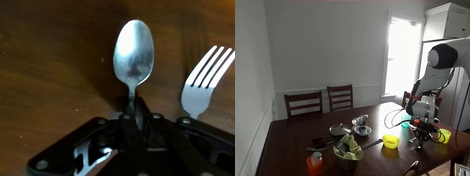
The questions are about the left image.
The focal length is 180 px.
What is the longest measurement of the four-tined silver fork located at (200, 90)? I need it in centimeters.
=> About 6.6 cm.
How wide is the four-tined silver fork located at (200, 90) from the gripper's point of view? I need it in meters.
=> 0.027 m or so.
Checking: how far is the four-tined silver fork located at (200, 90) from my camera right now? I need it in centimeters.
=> It's 16.7 cm away.
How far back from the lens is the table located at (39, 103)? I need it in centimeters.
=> It's 17.3 cm away.
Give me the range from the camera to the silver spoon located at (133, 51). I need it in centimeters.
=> Depth: 15.4 cm.
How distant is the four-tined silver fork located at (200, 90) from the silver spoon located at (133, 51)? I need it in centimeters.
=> I'd say 7.4 cm.
